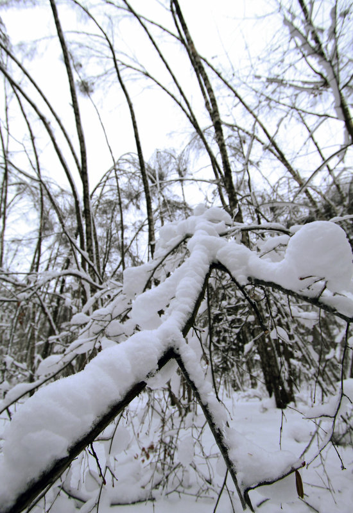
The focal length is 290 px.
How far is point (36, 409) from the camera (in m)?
0.449
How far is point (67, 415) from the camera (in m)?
0.463
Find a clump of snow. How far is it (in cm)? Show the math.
Location: (257, 460)
Edges: (229, 449), (289, 471)
Size in pixels = √((289 − 229)² + (471 − 449)²) = 64 px
Real size ≈ 12.0 cm
Distance from the camera = focal length × real size ÷ size in pixels = 290 × 12.0 ÷ 64 = 54.4 cm
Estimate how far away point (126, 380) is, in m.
0.534
